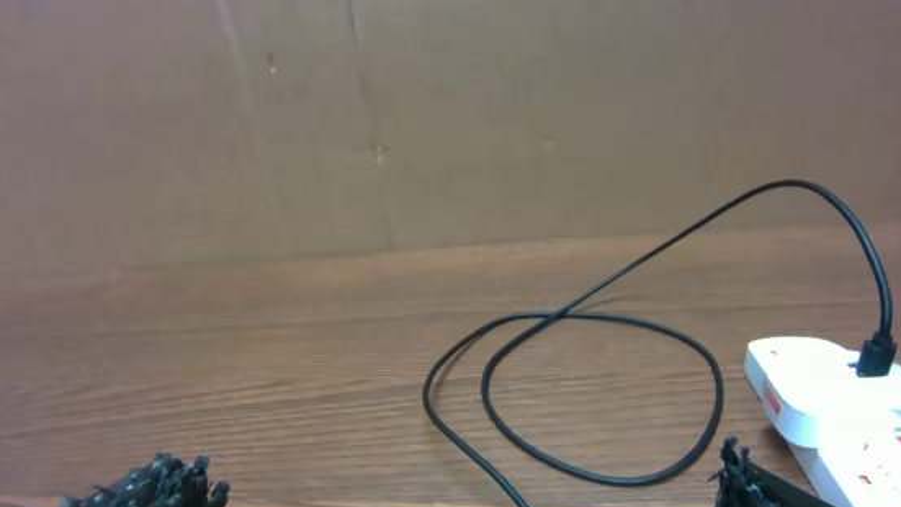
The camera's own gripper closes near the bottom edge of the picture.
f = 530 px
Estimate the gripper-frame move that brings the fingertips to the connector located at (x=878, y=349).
right 21.3 cm, down 6.9 cm, forward 16.5 cm

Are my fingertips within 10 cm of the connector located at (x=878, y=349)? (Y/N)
N

